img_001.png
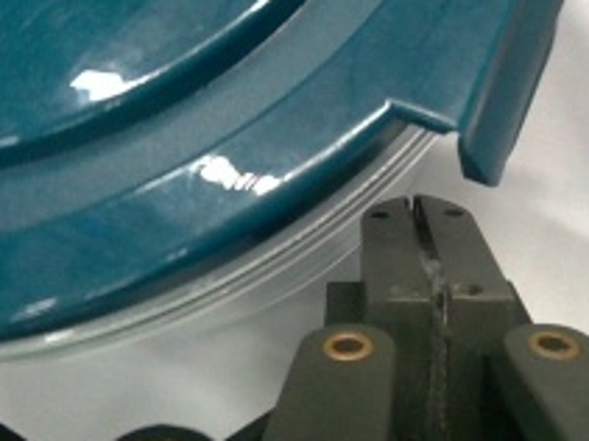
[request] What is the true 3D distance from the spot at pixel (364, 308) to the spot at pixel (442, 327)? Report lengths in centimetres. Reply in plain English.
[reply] Estimated: 1.0 cm.
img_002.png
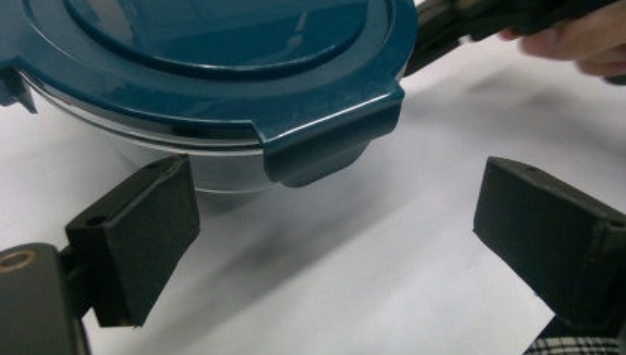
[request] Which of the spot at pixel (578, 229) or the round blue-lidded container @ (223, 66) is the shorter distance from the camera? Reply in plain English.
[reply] The spot at pixel (578, 229) is in front.
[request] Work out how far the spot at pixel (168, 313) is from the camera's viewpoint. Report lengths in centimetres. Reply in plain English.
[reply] Roughly 11.6 cm.
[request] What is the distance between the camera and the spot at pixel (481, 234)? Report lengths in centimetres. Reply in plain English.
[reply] Close to 9.5 cm.
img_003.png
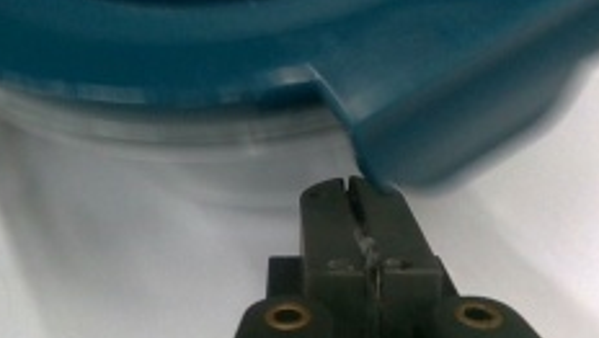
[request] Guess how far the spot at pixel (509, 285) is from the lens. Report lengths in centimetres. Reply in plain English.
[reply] The spot at pixel (509, 285) sits about 12.2 cm away.
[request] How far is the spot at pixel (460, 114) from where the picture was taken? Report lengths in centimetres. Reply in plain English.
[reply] I'd say 8.4 cm.
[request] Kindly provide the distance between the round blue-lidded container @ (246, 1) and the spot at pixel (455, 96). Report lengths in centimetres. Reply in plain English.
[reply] ~3.5 cm
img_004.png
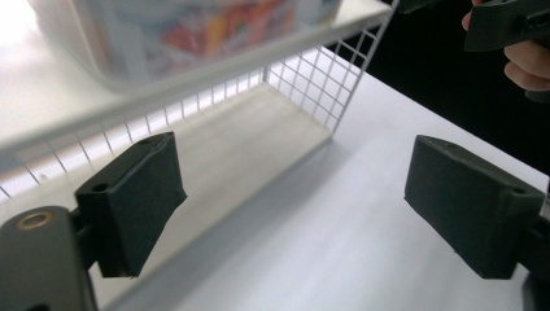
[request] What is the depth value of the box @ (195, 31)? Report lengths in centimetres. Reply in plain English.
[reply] About 13.9 cm from the camera.
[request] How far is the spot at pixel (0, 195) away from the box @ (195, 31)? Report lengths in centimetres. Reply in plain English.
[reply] Somewhere around 29.4 cm.
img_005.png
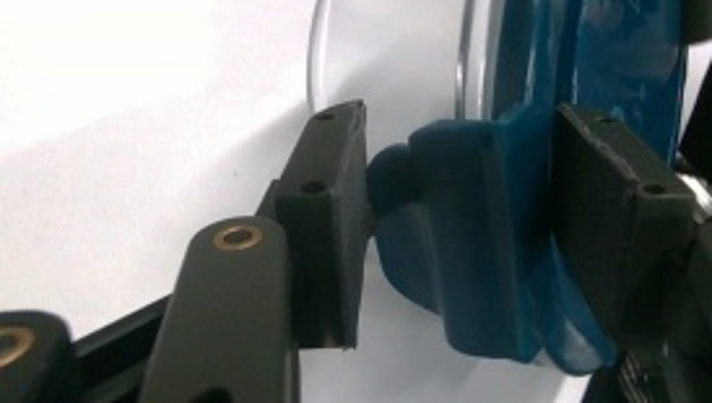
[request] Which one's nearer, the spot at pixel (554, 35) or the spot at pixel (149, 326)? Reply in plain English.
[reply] That's the spot at pixel (149, 326).
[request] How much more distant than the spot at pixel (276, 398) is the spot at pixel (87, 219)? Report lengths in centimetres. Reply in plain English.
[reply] 9.5 cm, approximately.
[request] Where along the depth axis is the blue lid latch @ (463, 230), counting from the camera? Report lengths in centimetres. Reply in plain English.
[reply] 11.0 cm, roughly.
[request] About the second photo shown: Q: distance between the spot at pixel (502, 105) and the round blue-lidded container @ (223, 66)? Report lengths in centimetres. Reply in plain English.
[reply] I'd say 19.0 cm.
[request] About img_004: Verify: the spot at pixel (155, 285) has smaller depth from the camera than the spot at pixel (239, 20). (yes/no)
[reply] no
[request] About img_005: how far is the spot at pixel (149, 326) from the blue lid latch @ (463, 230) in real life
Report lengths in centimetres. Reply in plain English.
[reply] roughly 5.8 cm
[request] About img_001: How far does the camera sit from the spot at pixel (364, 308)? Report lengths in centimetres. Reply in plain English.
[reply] The spot at pixel (364, 308) sits about 8.0 cm away.
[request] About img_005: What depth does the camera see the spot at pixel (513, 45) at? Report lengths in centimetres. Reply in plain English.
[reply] Close to 10.6 cm.
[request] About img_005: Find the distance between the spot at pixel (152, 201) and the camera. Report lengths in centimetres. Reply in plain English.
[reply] Its depth is about 15.9 cm.
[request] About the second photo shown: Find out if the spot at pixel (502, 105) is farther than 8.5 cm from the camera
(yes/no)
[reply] yes
